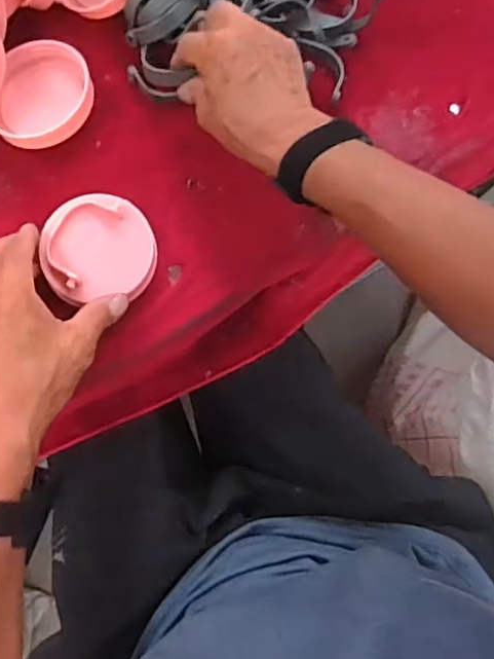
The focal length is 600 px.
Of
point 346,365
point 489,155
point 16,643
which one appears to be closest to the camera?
point 16,643

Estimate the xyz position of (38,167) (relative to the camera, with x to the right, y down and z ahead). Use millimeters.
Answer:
(-179, -139, 495)

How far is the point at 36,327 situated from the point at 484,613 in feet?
1.037

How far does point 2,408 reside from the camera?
377 mm

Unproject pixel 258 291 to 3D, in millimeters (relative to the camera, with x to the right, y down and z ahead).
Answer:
(10, -36, 556)

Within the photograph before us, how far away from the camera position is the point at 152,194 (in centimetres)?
51.2

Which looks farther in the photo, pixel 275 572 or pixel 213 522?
pixel 213 522

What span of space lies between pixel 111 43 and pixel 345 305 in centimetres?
84.6

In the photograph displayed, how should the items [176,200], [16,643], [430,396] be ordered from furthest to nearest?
1. [430,396]
2. [176,200]
3. [16,643]

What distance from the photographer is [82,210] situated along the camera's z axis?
18.43 inches

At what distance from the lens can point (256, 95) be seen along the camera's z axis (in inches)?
16.60

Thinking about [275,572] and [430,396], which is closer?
[275,572]

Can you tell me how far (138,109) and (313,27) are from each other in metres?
0.166

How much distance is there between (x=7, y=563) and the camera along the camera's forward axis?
36.9cm

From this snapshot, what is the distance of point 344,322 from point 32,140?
35.29 inches

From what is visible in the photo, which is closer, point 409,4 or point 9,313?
point 9,313

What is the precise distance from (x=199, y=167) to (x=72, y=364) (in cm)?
21.4

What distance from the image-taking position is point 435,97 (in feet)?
1.799

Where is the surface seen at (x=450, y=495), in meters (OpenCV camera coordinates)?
(0.186, 0.152, 0.578)

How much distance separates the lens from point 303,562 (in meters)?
0.489

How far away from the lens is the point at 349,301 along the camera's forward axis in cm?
126.6

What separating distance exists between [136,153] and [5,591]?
1.159 feet

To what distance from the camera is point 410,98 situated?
54.7 centimetres
